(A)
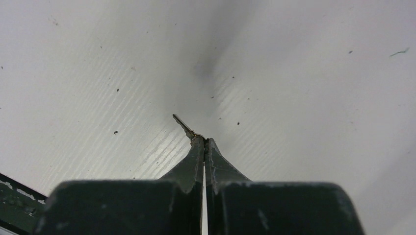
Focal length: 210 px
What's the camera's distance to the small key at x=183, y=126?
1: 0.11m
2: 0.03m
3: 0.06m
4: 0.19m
4

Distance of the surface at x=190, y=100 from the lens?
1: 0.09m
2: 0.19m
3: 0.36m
2

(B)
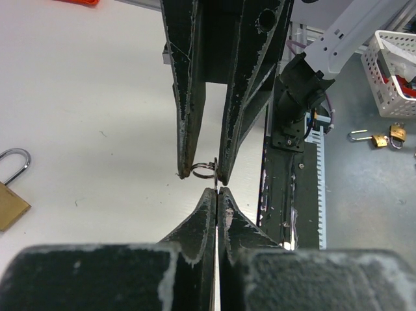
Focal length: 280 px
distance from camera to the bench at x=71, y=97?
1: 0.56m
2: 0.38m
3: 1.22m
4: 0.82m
1

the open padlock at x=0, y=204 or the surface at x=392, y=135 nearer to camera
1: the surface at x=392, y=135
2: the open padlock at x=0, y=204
2

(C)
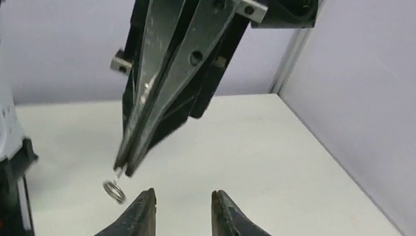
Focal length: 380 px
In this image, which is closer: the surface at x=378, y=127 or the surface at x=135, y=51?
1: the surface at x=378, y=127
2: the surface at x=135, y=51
2

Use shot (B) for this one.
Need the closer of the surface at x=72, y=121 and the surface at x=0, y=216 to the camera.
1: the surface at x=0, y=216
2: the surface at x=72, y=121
1

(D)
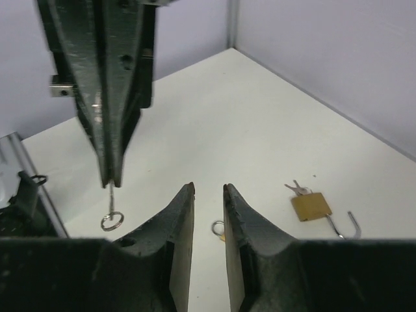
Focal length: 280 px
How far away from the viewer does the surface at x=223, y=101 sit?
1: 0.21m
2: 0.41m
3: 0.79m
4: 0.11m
3

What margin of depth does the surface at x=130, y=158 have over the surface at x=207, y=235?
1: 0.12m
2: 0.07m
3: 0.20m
1

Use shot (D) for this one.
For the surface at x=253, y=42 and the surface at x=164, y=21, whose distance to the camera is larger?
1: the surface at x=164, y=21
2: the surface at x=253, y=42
2

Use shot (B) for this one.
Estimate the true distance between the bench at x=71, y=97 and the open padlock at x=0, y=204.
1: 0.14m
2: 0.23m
2

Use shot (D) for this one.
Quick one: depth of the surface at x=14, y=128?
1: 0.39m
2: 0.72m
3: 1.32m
2

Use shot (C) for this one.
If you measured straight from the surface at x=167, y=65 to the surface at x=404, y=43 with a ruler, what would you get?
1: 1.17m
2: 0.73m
2

